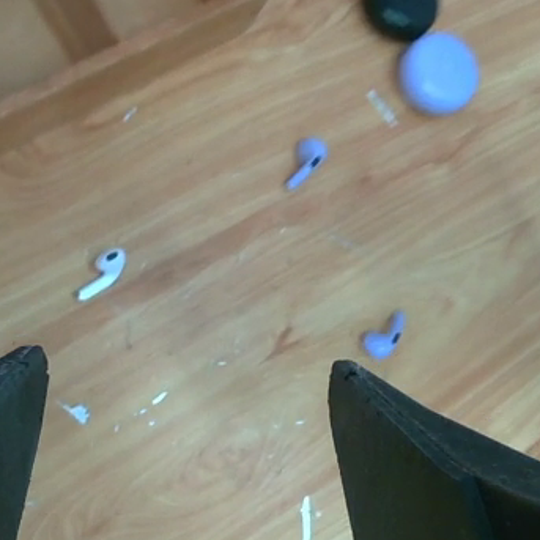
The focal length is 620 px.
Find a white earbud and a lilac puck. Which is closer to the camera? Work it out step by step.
White earbud: at (110, 263), depth ≈ 31.3 cm
Lilac puck: at (440, 77), depth ≈ 36.3 cm
Depths: 31.3 < 36.3
Closer to the camera: white earbud
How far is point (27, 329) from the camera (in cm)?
30.5
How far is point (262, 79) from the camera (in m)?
0.355
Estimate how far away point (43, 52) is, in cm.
32.0
